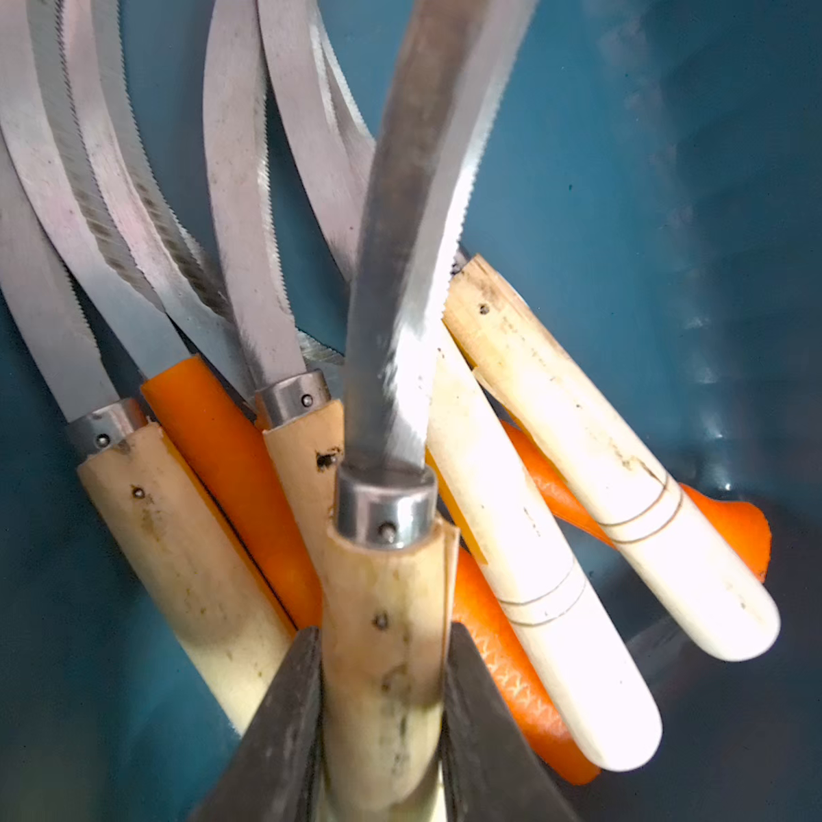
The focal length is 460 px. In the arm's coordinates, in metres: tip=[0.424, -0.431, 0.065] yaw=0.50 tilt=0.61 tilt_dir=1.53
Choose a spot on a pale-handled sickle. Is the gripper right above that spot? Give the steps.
Pale-handled sickle: pixel (385, 613)
Where the gripper would land: (376, 653)
Gap right in the picture ≈ -0.010 m
Gap up in the picture ≈ 0.021 m
Picture right, in the arm's axes = (cos(yaw), sin(yaw)) = (cos(0.50), sin(0.50)) = (0.878, 0.479)
Picture up, in the arm's axes = (-sin(yaw), cos(yaw)) = (-0.479, 0.878)
Move = gap right · picture right + gap up · picture up = -0.010 · (0.878, 0.479) + 0.021 · (-0.479, 0.878) = (-0.019, 0.014) m
Goal = tip + move = (0.424, -0.431) + (-0.019, 0.014) = (0.405, -0.417) m
Distance to move = √((-0.019)² + 0.014²) = 0.024 m
Lined up (within 0.02 m)? 0.024 ≥ 0.02, so no
